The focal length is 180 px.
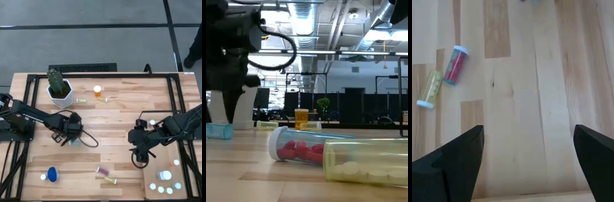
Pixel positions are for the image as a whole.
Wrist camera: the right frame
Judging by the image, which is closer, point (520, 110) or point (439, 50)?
point (520, 110)

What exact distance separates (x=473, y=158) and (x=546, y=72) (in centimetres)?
25.3

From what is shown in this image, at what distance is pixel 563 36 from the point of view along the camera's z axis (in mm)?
326

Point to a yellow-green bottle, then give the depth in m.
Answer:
[430, 89], 0.303 m

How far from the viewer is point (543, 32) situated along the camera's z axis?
0.33m

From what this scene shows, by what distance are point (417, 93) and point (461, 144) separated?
279 millimetres

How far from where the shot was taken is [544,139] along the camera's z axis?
291 mm

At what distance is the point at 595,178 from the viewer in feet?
0.27

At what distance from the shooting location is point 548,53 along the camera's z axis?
32.1cm

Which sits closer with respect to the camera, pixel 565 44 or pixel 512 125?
pixel 512 125

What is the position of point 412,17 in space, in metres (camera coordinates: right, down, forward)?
(-0.191, -0.159, 0.344)

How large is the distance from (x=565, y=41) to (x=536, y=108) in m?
0.13

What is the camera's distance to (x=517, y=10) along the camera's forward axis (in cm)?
34.0

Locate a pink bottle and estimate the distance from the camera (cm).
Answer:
[455,64], 30.5 cm

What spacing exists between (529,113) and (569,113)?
2.59 inches

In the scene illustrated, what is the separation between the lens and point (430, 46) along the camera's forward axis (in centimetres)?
33.1

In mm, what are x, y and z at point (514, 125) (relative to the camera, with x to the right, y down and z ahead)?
(3, 41, 297)

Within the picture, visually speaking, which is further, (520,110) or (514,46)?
(514,46)

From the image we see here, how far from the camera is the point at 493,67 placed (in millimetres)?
319
